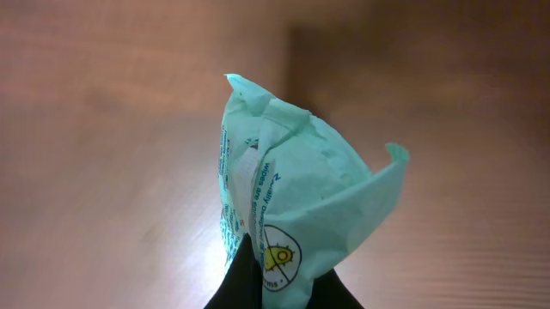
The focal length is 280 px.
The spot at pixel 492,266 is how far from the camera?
About 179 millimeters.

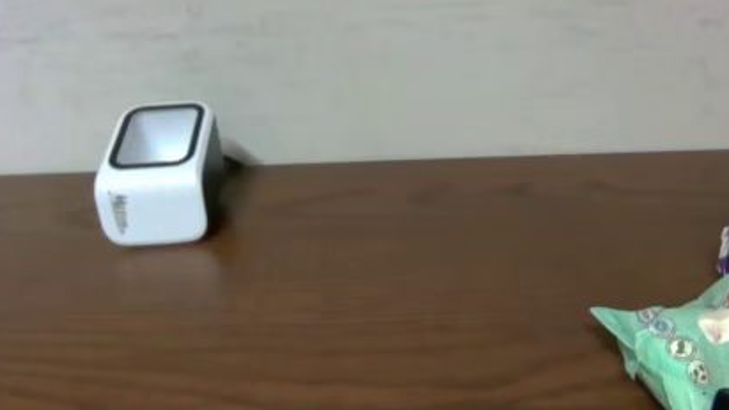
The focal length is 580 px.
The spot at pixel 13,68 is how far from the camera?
About 602 millimeters.

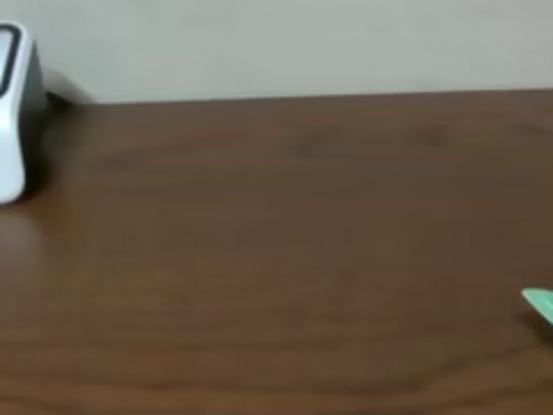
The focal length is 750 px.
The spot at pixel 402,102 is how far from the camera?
About 605 millimeters.

